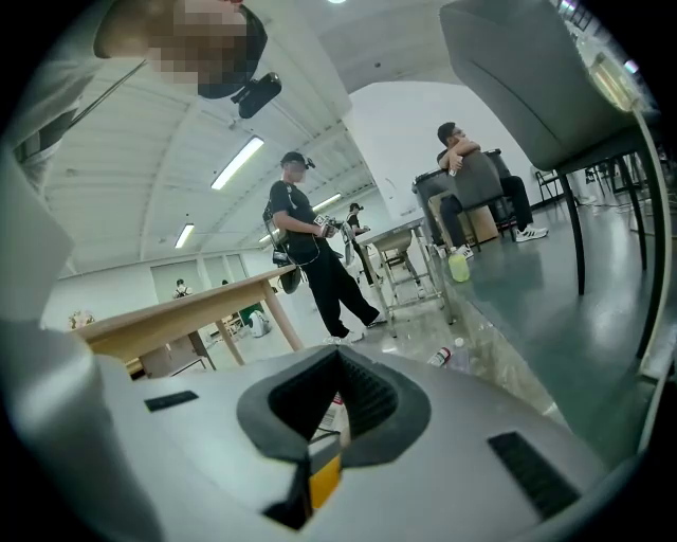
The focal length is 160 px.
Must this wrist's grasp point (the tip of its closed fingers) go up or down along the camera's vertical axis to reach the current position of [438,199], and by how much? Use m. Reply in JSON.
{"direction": "up", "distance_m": 0.841}

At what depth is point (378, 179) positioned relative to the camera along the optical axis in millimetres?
1909

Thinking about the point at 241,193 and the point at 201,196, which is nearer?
the point at 201,196

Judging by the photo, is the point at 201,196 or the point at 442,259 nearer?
the point at 442,259

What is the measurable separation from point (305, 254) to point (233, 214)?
3.444 m

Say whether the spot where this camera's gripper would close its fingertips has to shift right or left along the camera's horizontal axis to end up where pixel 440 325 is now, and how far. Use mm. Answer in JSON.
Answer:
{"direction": "right", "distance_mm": 743}

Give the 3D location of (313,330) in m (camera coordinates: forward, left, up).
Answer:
(1.920, 0.290, -0.772)

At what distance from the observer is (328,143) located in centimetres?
240.1

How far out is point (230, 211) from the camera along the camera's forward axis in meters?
3.404

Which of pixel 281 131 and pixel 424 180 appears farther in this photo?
pixel 281 131

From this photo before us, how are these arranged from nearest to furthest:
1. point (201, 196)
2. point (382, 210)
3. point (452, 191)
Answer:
point (452, 191) → point (201, 196) → point (382, 210)

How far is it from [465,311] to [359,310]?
34.34 inches

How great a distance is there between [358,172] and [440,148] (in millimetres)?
2398

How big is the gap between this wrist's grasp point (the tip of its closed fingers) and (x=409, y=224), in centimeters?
100.7

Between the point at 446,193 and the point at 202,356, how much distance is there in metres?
3.552

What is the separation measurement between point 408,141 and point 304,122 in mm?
1611

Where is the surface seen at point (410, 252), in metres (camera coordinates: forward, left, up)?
(1.955, -0.959, 0.216)

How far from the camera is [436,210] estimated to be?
1577mm

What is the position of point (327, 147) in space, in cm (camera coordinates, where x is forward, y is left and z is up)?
(273.9, 18.6, 242.1)

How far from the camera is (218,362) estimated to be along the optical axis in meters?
1.805

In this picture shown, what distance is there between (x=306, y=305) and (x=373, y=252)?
11.208 ft

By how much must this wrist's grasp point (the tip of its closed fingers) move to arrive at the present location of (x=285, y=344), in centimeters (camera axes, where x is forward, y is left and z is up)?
(169.8, 62.5, -87.0)

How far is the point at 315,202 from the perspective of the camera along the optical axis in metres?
4.495

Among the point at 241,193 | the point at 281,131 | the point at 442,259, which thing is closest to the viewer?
the point at 442,259

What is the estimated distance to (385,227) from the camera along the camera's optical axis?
986mm

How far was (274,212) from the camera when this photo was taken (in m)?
1.063

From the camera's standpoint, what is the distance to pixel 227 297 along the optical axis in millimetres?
442
